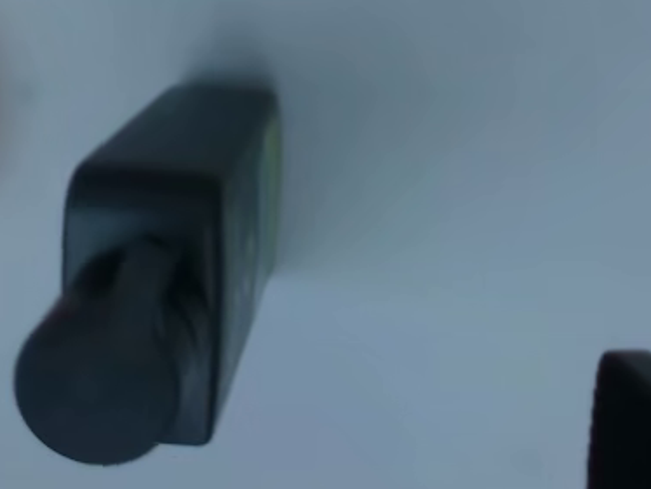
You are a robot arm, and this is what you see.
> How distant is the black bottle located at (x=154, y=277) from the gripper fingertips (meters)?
Approximately 0.079 m.
